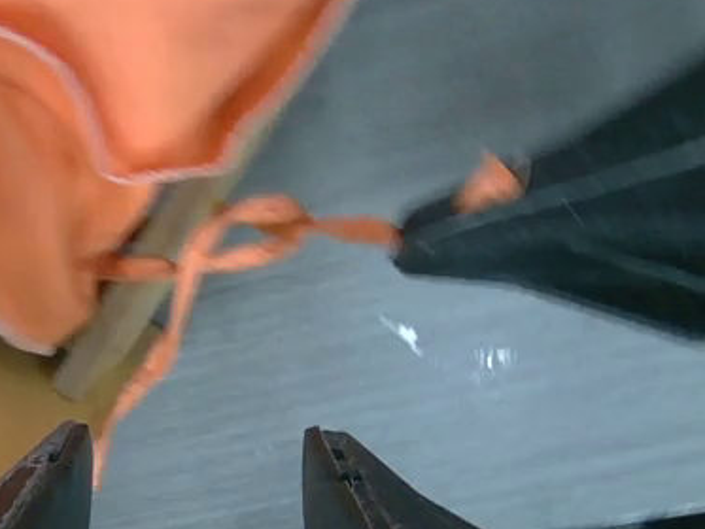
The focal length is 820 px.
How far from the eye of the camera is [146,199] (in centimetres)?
21.6

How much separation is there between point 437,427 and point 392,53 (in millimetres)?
154

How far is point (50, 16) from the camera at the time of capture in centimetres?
17.2

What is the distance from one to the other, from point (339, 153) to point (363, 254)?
4.1cm

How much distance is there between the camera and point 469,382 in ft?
1.144

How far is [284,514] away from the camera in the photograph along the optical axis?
0.360 meters

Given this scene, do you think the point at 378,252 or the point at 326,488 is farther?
the point at 378,252

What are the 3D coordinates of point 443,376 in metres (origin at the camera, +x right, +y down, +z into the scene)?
(0.037, 0.047, 0.348)

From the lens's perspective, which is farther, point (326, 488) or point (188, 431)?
point (188, 431)

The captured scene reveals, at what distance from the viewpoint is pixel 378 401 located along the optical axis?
1.149ft

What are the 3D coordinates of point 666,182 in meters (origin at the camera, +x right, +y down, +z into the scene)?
(0.058, -0.015, 0.167)

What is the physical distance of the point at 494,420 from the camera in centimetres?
35.2

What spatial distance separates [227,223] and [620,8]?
0.181 metres

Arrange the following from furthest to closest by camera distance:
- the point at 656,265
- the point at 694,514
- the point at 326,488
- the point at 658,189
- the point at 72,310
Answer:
the point at 694,514
the point at 72,310
the point at 656,265
the point at 658,189
the point at 326,488

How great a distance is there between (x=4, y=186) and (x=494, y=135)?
19.4cm

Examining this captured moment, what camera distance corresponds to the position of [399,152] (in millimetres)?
330

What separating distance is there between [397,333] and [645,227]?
17.8 cm

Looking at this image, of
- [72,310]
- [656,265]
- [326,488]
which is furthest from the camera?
[72,310]

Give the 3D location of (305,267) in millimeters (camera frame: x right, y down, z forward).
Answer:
(-20, 1, 338)

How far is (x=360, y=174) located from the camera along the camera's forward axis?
0.331 metres

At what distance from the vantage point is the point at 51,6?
0.171 metres

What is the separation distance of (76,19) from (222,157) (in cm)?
4.7

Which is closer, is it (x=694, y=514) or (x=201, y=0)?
(x=201, y=0)
